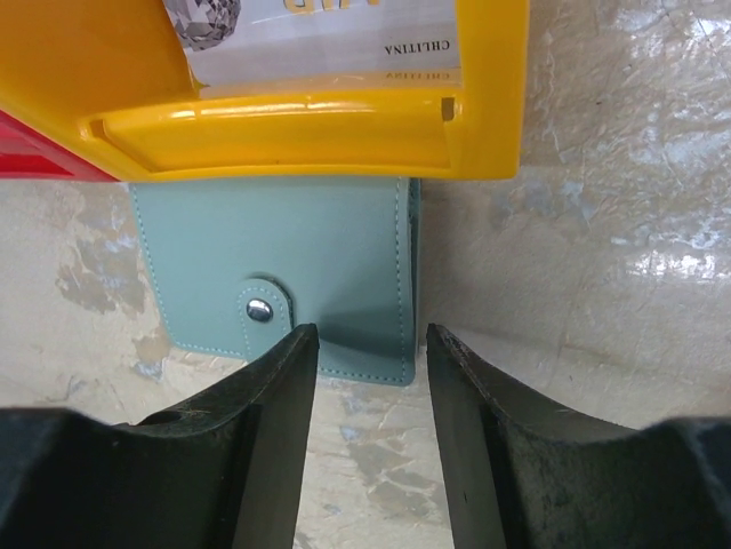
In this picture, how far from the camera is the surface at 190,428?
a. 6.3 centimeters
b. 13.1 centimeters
a.
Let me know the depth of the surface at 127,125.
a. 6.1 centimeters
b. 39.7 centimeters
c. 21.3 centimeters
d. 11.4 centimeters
d.
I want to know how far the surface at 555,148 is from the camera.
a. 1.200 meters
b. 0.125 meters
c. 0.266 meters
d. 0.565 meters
b.
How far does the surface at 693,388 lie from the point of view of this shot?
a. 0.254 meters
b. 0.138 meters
b.
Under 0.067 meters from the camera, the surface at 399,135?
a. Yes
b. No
b.
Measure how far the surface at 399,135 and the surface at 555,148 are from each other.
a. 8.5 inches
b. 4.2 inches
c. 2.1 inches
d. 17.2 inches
c.
